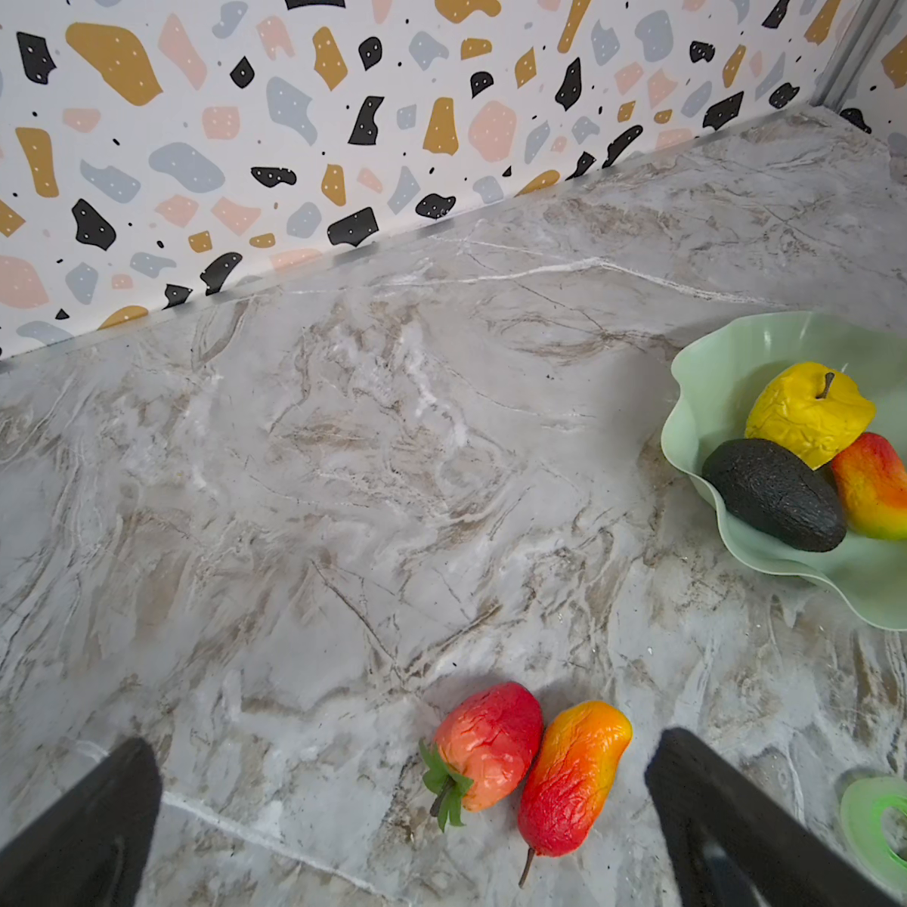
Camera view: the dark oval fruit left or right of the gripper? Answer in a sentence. Horizontally, the dark oval fruit is offset from the gripper to the right.
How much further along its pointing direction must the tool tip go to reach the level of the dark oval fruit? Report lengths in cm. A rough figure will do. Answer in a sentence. For the fingertips to be even with the dark oval fruit, the arm must advance 23 centimetres.
